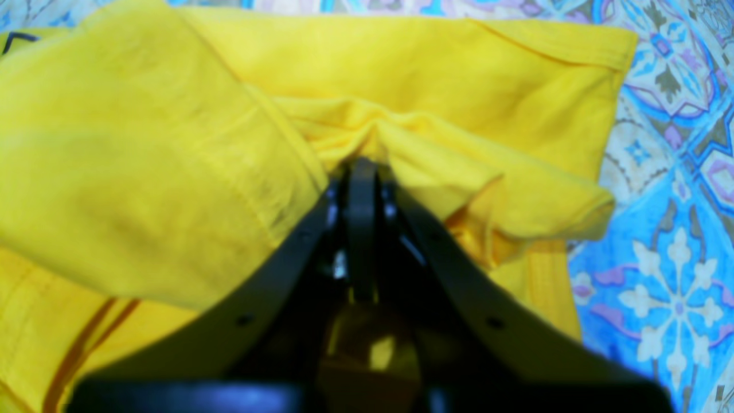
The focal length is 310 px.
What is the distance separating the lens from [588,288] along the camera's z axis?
11.5 centimetres

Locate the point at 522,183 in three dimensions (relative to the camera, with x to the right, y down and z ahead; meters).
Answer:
(0.055, -0.008, 0.111)

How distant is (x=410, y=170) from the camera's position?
116mm

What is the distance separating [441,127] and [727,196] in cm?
14.6

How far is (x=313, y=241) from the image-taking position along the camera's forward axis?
82 mm

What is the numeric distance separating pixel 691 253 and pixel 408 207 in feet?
0.43

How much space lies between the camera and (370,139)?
0.12 metres

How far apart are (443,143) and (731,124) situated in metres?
0.18

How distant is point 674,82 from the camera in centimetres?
16.6

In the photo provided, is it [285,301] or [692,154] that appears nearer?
[285,301]

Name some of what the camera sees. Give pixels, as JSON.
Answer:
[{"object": "T-shirt", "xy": [143, 161]}]

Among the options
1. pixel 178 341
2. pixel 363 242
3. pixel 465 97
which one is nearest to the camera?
pixel 178 341

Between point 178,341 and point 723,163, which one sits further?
point 723,163

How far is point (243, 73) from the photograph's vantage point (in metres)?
0.12

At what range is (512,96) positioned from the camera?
5.18 inches

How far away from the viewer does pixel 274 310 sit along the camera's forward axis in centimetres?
6.1

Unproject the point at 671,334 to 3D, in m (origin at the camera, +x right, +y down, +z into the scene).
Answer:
(0.118, 0.050, 0.120)

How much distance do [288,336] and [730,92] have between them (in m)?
0.27
